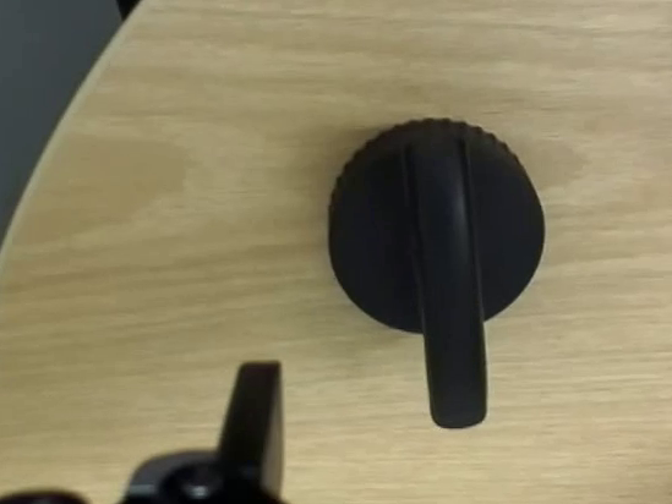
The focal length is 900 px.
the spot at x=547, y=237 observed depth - 30 cm
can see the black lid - True
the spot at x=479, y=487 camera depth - 35 cm
